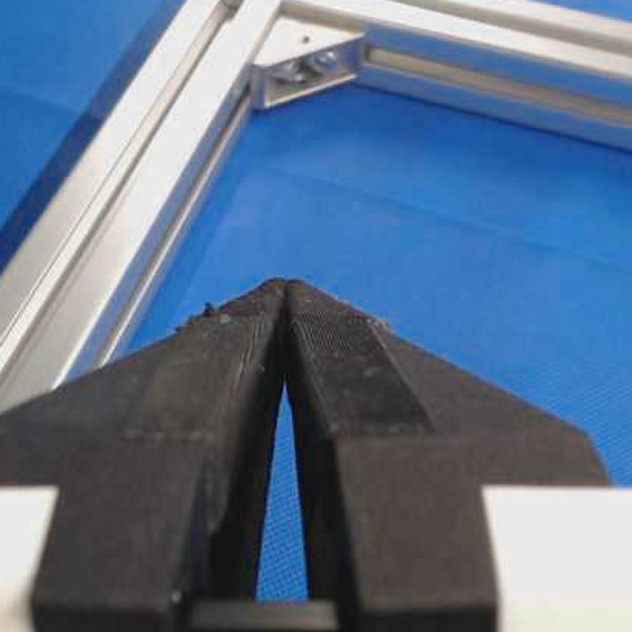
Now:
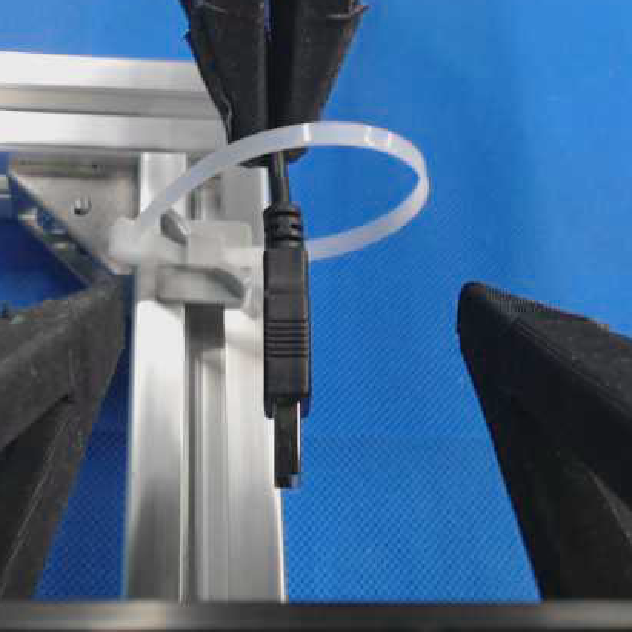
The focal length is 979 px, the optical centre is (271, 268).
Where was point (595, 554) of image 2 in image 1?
on the gripper
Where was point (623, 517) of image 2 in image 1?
on the gripper
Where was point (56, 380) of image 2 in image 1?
on the gripper
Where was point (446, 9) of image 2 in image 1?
out of view
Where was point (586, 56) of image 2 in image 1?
out of view
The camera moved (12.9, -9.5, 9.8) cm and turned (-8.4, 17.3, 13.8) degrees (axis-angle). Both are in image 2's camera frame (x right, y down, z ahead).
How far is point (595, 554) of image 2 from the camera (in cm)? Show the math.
Same point in image 1: it moves with the camera, so can't triangulate
Depth ~ 11.6 cm
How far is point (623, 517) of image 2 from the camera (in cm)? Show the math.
Same point in image 1: it moves with the camera, so can't triangulate
Depth ~ 11.7 cm
